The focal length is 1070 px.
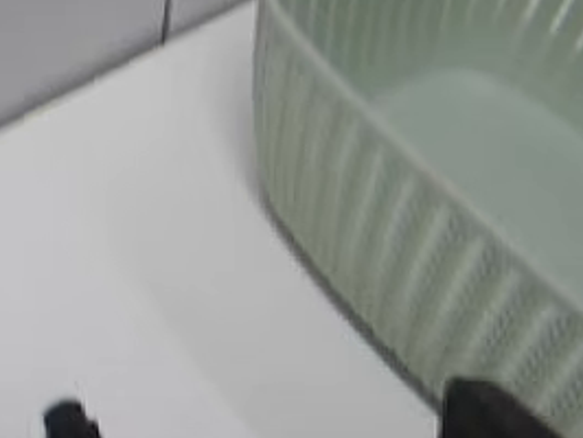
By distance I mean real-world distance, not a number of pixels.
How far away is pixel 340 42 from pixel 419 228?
0.12 metres

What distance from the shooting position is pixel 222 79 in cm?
41.1

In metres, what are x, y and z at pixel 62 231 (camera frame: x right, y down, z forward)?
(-0.075, 0.004, 0.350)

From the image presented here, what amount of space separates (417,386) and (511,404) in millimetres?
234

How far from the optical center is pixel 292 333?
347 millimetres

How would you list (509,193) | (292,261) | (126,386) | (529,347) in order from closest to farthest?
(529,347) < (126,386) < (292,261) < (509,193)

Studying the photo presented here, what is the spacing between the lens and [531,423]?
0.11 m

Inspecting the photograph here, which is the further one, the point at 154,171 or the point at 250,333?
the point at 154,171

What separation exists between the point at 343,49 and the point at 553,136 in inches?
3.75

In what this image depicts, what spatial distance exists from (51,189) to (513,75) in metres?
0.19

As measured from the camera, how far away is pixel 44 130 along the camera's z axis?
0.37 metres

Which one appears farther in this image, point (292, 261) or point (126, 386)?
point (292, 261)

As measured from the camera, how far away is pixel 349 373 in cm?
34.3

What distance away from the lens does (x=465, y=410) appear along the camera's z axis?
0.11 metres

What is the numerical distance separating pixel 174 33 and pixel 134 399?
0.557ft

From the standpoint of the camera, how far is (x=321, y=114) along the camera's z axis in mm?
308

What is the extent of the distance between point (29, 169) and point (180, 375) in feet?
0.30

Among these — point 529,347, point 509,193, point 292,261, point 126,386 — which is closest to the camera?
point 529,347

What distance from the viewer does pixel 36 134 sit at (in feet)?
1.22

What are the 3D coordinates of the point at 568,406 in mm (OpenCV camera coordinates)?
(69, 47, 286)

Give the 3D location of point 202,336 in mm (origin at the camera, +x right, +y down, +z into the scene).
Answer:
(-28, 37, 338)

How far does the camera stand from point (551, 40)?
1.397 ft

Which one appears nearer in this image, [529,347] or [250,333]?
[529,347]
